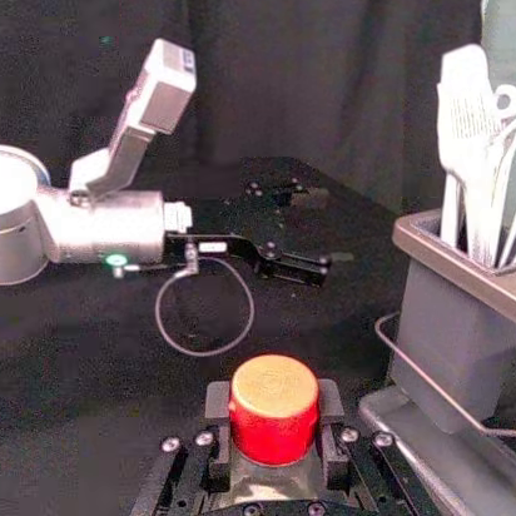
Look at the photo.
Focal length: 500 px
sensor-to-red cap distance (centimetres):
13
